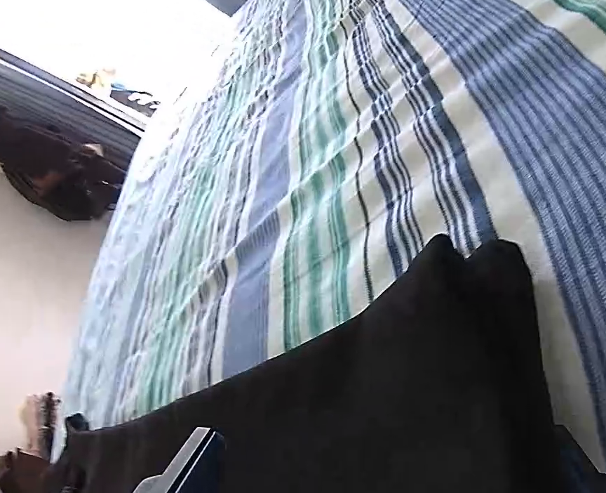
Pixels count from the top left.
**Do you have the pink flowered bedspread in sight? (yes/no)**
no

**What's the range from the camera to the black cloth pants at pixel x=405, y=429? Reply in plain English. Not visible? Then just say 'not visible'.**
11.7 centimeters, roughly.

